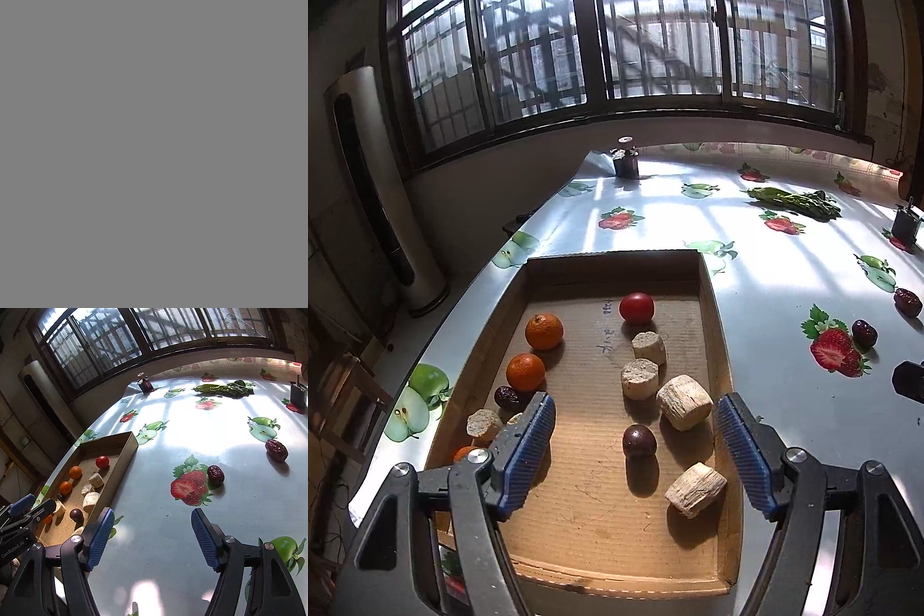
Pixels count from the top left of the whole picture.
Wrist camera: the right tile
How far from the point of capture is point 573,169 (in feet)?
4.322

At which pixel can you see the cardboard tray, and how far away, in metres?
(722, 361), 0.200 metres

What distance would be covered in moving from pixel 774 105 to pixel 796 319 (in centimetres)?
133.8

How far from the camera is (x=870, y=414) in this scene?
160 millimetres

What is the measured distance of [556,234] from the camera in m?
0.453

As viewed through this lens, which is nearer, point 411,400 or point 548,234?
point 411,400

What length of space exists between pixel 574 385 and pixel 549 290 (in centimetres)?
14.4

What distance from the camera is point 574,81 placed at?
3.718 ft

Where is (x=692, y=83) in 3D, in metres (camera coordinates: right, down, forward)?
(0.337, -1.083, 1.057)

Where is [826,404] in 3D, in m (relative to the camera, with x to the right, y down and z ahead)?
(0.168, 0.077, 0.181)

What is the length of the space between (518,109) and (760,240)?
60.67 inches

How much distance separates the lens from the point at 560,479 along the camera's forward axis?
0.175 m

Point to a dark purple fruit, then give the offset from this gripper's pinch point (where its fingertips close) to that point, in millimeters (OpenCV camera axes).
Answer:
(639, 441), offset (4, 43, 38)

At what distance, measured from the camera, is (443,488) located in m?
0.062

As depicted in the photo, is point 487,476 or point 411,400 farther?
point 411,400

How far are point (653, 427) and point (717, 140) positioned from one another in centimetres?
129.5

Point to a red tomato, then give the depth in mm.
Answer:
[636, 308], 262 mm

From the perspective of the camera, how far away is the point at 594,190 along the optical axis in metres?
0.596

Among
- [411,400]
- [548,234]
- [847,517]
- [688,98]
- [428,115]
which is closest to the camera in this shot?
[847,517]

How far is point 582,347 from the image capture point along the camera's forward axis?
263mm
